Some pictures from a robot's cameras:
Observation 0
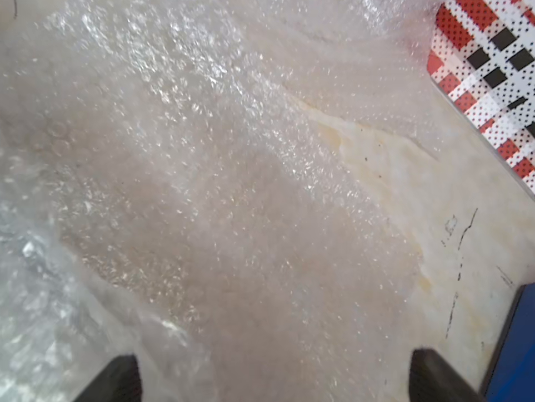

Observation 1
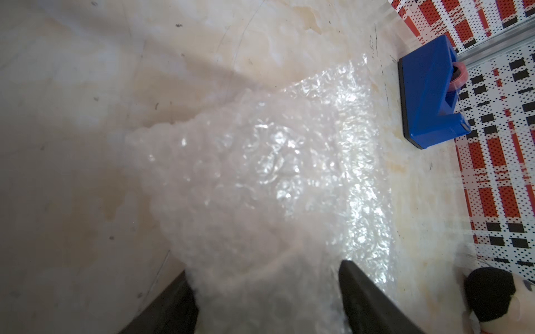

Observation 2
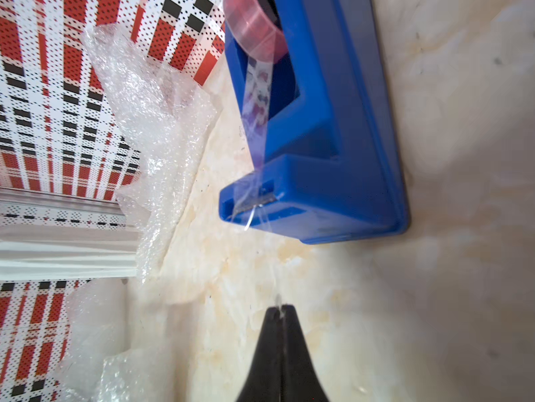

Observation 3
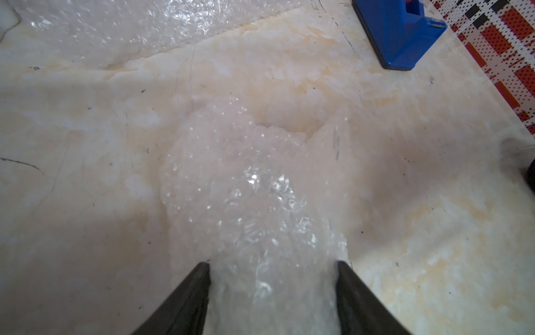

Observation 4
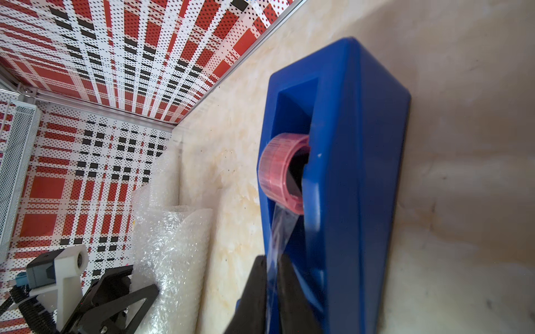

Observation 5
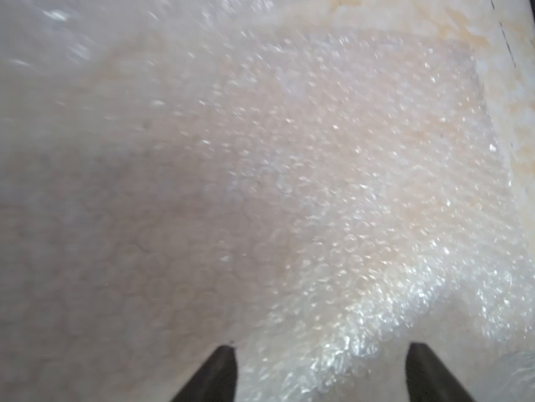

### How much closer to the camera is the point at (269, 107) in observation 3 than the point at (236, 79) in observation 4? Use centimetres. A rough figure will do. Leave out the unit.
15

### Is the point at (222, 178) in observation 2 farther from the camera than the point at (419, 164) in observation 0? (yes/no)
No

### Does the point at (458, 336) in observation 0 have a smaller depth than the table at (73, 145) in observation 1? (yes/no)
No

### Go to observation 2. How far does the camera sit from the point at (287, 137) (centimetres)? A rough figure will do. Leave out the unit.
9

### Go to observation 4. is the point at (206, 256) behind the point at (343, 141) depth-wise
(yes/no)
Yes

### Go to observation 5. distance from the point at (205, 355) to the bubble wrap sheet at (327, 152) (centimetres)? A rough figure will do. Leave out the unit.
11

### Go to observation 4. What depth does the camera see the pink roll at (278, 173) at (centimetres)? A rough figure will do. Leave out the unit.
9

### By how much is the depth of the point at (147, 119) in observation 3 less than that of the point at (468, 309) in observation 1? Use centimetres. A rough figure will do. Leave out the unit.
18

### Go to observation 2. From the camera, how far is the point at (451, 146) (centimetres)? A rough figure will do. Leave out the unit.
9

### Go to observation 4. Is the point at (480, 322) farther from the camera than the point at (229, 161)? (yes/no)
No

